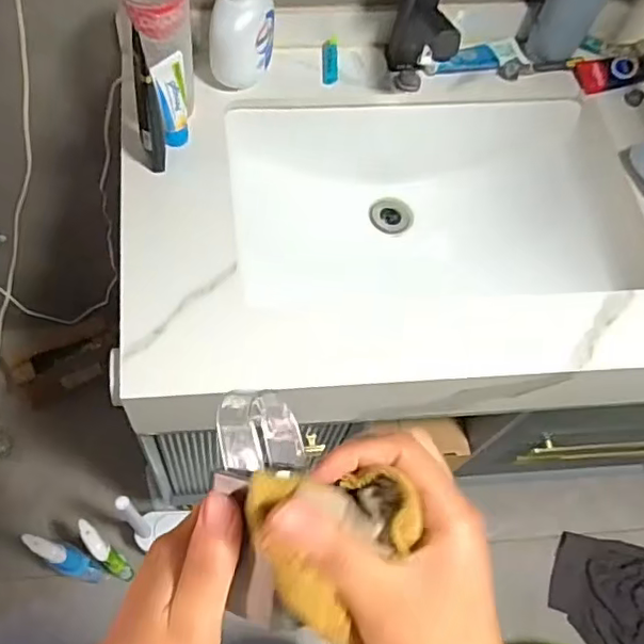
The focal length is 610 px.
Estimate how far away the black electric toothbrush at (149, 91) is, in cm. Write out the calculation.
Opposite edges: (136, 30), (154, 173)
True span parallel to the image plane ≈ 16.9 cm
Span in the image = sqrt((154 - 136)^2 + (173 - 30)^2) = 144 px
Distance from the camera = focal length * true span / span in the image = 610 * 16.9 / 144 = 71.6 cm
